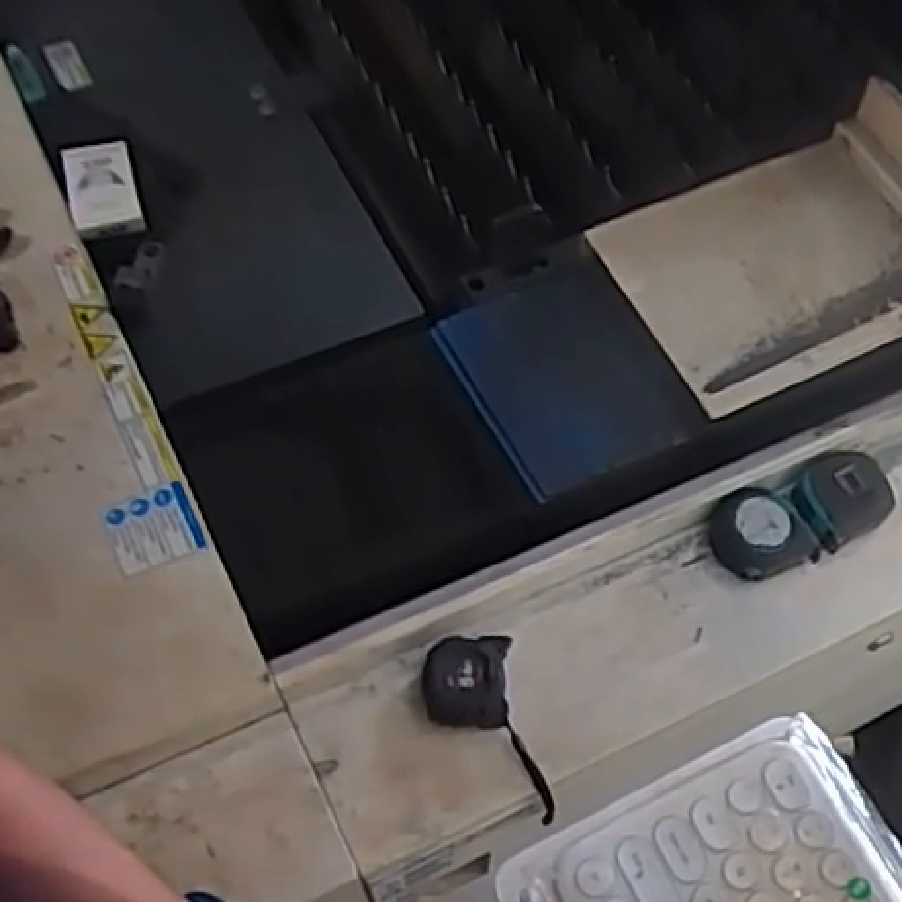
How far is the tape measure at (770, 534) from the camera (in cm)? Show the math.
Edges: (711, 552), (802, 518)
Physical size ≈ 8.1 cm
Size in the image = √((802 − 711)² + (552 − 518)²) = 97 px
Focal length ≈ 1090 px
Distance from the camera = focal length × physical size ÷ size in the image = 1090 × 8.1 ÷ 97 = 91.0 cm
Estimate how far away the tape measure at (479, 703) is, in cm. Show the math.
Edges: (492, 635), (543, 825)
Physical size ≈ 15.0 cm
Size in the image = √((543 − 492)² + (825 − 635)²) = 197 px
Distance from the camera = focal length × physical size ÷ size in the image = 1090 × 15.0 ÷ 197 = 83.0 cm
